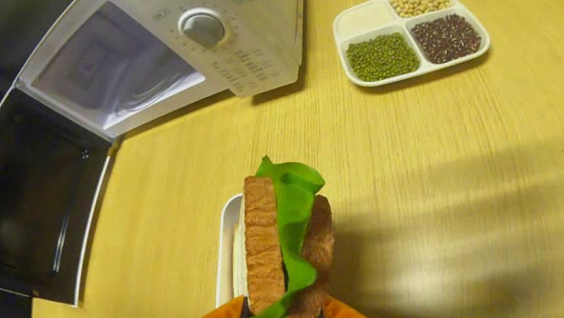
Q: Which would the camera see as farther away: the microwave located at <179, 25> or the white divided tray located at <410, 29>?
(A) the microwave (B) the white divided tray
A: B
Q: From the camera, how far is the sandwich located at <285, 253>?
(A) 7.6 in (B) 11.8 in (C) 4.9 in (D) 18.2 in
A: C
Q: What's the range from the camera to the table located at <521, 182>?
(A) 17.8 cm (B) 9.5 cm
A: A
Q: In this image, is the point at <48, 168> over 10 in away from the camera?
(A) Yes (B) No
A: A
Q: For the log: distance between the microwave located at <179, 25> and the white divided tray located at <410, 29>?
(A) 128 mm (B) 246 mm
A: B
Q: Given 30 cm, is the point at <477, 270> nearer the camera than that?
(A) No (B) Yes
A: B
